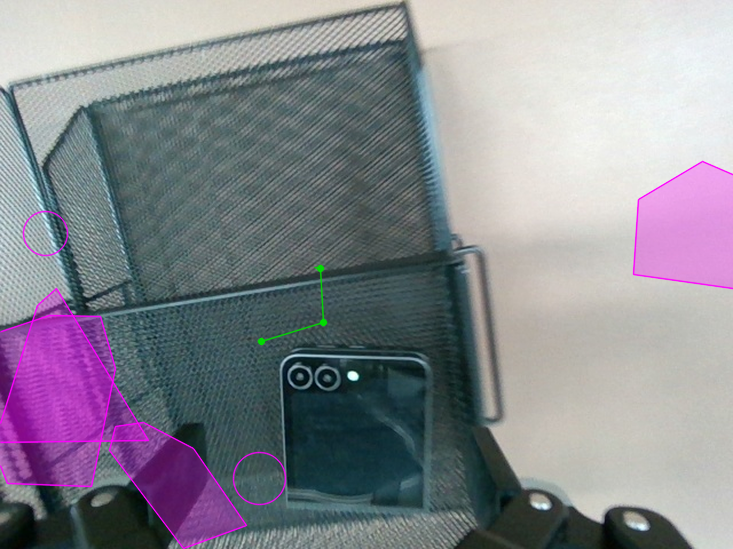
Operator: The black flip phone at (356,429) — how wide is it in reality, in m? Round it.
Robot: roughly 0.07 metres
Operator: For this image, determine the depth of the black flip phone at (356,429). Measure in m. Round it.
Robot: roughly 0.22 metres
